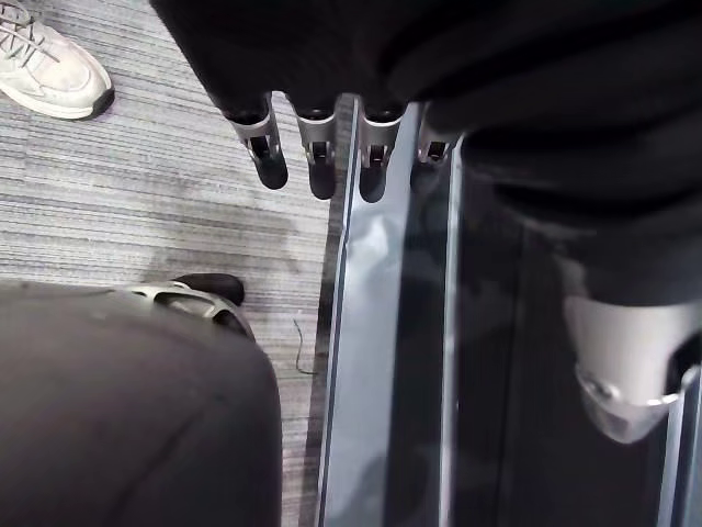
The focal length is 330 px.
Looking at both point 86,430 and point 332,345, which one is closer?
point 86,430

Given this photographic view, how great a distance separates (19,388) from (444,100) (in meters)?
0.143

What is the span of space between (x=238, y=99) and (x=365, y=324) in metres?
0.429

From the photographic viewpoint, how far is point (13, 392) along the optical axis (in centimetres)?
9.8

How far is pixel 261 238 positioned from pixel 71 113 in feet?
1.050

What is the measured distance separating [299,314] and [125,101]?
429mm

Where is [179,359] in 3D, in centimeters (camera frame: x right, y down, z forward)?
(-8.4, 4.0, 15.4)

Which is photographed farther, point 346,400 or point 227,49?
point 346,400

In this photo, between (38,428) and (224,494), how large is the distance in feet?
0.210

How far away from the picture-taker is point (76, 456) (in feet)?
0.304

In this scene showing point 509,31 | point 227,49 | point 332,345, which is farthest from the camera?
point 332,345

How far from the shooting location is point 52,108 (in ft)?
1.575

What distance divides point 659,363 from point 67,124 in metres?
0.691

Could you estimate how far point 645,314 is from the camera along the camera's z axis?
0.245 ft

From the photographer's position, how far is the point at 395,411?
51.2cm

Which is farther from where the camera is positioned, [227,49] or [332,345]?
[332,345]

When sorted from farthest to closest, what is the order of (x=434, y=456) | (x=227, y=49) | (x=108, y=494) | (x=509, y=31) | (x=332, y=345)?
1. (x=434, y=456)
2. (x=332, y=345)
3. (x=108, y=494)
4. (x=227, y=49)
5. (x=509, y=31)

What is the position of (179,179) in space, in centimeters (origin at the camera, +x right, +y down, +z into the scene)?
(-29.1, -15.0, 53.5)

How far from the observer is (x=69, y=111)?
0.487 meters

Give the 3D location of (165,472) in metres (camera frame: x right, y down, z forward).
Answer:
(-0.064, 0.065, 0.109)

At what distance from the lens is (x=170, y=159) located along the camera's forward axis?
0.531m

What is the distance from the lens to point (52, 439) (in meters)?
0.092

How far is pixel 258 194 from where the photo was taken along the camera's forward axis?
57.3 centimetres
